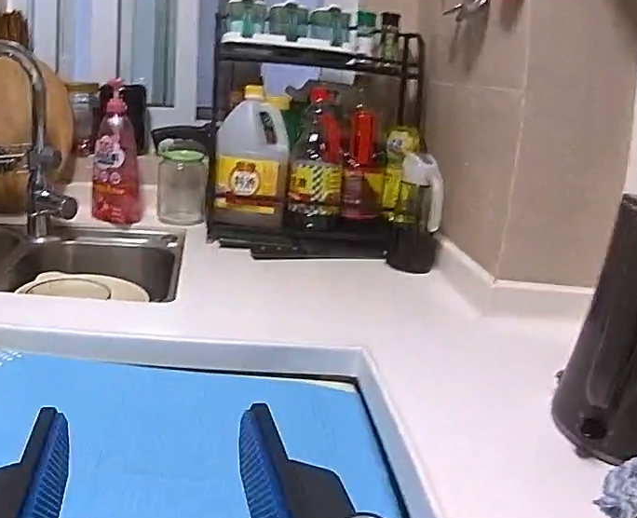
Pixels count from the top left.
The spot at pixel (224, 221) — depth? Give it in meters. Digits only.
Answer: 1.016
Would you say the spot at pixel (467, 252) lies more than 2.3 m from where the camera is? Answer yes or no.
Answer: No.
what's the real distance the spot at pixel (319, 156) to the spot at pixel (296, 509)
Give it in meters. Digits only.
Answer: 0.962
